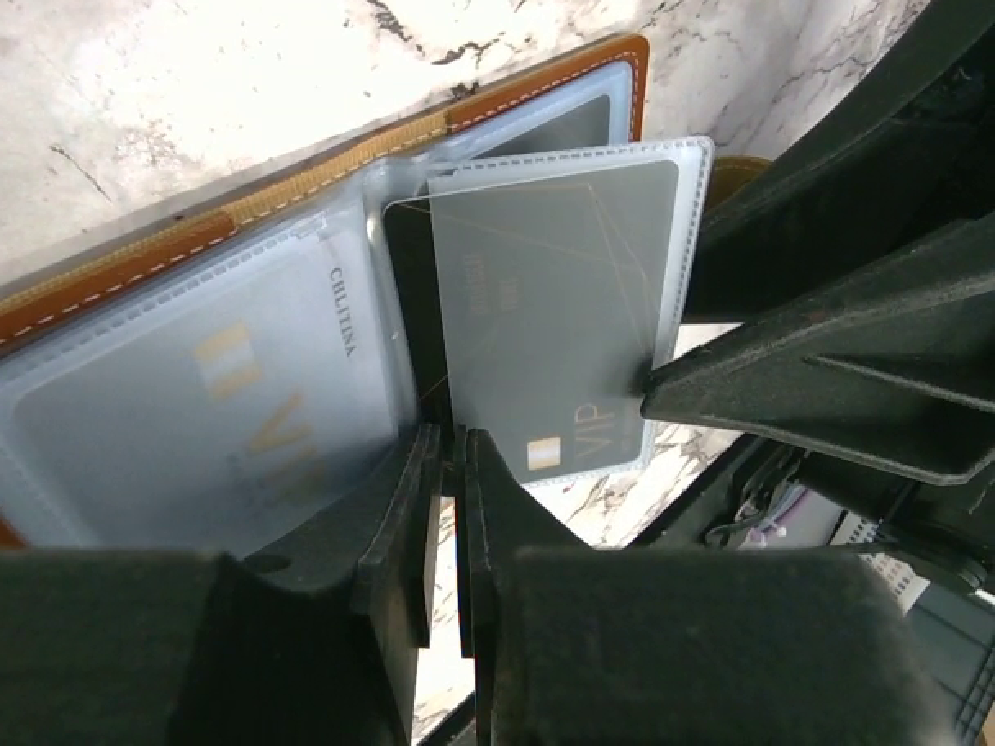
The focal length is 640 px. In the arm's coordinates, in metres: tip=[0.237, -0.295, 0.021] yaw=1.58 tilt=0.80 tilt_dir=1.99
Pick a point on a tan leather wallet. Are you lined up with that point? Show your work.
Tan leather wallet: at (0, 324)
Going straight down, the gripper lands at: (447, 442)
Error right in the image ≈ -0.069 m
Error up in the image ≈ 0.060 m
Image right, in the arm's axes = (cos(yaw), sin(yaw)) = (cos(1.58), sin(1.58)) = (-0.009, 1.000)
Image up, in the arm's axes = (-sin(yaw), cos(yaw)) = (-1.000, -0.009)
Move = error right · image right + error up · image up = -0.069 · (-0.009, 1.000) + 0.060 · (-1.000, -0.009) = (-0.059, -0.070) m
Target = tip + move = (0.237, -0.295) + (-0.059, -0.070) = (0.178, -0.365) m
Length of the move = √((-0.059)² + (-0.070)²) = 0.092 m
Lined up (within 0.02 m)? 0.092 ≥ 0.02, so no
